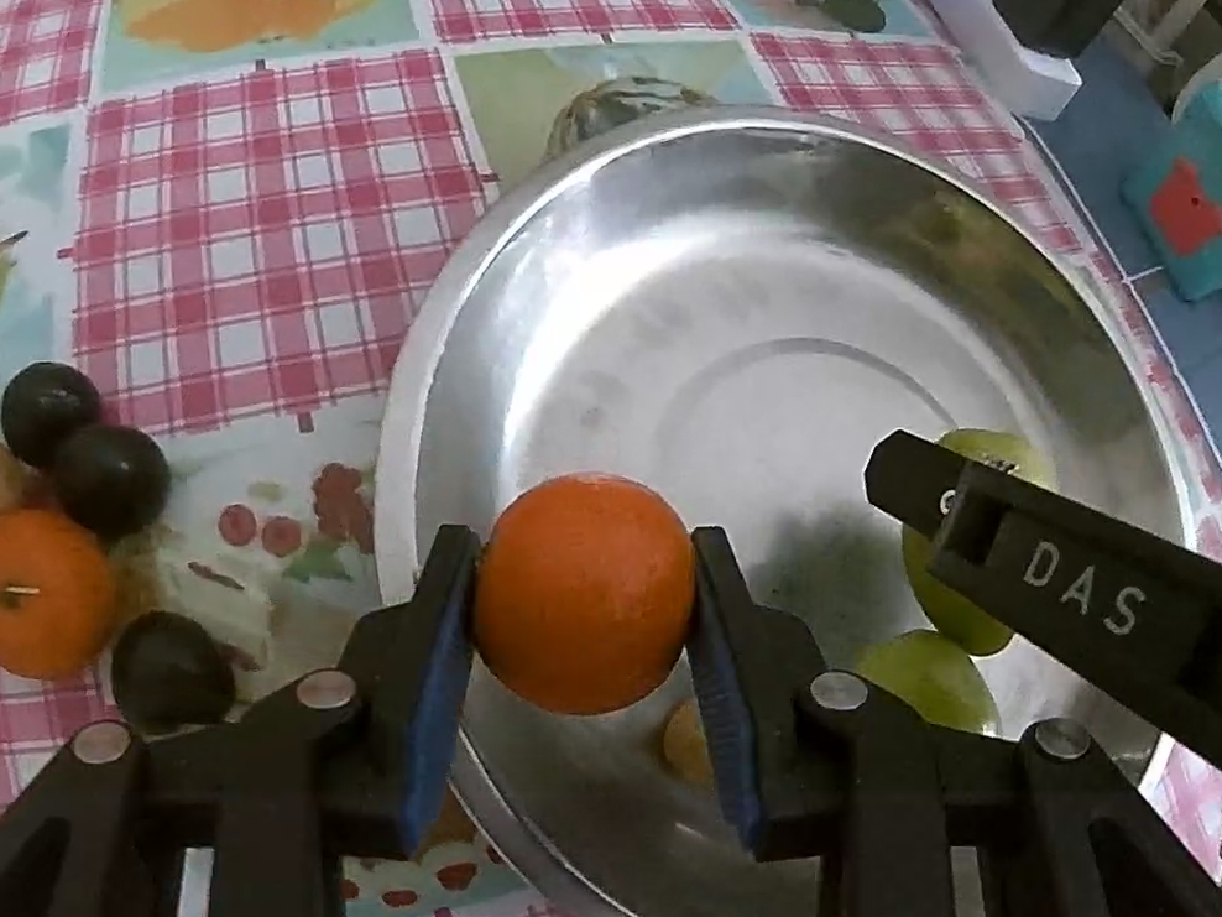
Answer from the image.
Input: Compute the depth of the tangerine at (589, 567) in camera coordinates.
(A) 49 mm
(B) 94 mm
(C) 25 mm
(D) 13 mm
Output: B
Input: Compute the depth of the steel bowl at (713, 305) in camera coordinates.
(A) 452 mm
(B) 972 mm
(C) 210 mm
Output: C
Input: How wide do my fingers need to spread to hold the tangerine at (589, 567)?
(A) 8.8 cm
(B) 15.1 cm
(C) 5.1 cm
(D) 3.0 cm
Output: D
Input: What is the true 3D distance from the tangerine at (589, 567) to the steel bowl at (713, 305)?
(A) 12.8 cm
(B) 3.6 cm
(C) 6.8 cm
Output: A
